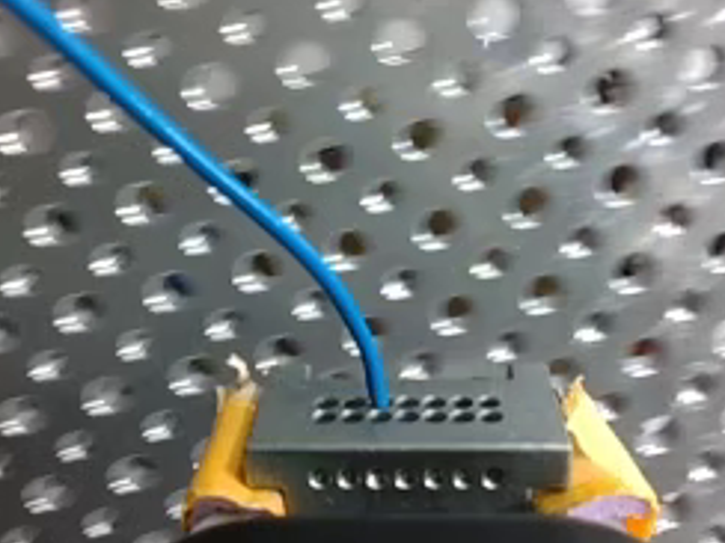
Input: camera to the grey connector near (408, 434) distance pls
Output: The depth is 118 mm.
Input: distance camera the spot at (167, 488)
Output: Its depth is about 210 mm.
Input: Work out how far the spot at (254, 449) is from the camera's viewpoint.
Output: Somewhere near 118 mm.
